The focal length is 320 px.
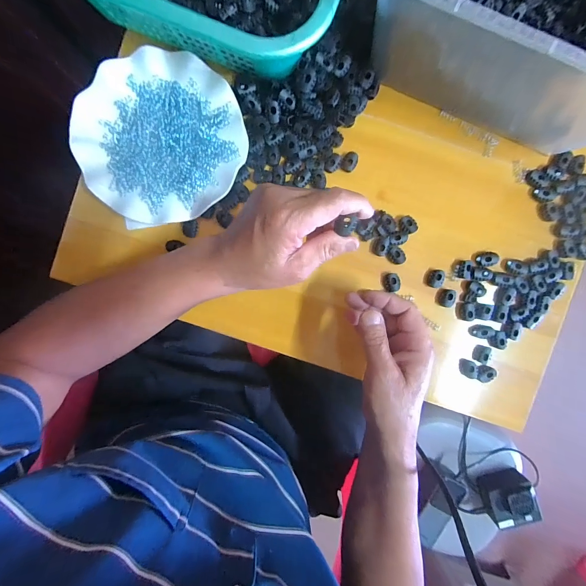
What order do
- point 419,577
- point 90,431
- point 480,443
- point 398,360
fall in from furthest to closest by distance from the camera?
1. point 480,443
2. point 90,431
3. point 419,577
4. point 398,360

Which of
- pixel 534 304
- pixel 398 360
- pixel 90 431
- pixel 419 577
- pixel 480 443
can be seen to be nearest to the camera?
pixel 398 360

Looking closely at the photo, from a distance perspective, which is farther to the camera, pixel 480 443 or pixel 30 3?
pixel 480 443

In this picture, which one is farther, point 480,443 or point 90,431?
point 480,443

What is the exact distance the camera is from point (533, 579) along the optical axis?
1.29m

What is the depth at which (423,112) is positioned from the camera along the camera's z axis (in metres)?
0.37

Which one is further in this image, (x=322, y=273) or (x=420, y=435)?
(x=420, y=435)

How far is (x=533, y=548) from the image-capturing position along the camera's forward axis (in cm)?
132.3

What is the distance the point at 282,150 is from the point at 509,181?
0.27 meters

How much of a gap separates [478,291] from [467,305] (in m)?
0.02

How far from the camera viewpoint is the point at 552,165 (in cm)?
36.6

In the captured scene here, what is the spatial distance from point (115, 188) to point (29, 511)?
0.30 meters

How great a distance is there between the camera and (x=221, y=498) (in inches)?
12.20

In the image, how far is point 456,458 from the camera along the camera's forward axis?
0.59m

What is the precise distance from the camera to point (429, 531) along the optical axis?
0.55 m

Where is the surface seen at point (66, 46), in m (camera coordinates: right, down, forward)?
(-0.349, -0.379, 0.487)

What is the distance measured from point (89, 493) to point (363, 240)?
0.34m

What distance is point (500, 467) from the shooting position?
589 millimetres

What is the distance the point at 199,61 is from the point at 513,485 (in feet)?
2.63

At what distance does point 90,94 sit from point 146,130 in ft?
0.21

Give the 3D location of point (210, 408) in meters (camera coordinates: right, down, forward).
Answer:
(-0.117, 0.164, 0.449)

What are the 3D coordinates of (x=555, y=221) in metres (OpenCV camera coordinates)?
(0.308, -0.084, 0.371)

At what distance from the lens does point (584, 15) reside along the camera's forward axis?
1.139 feet
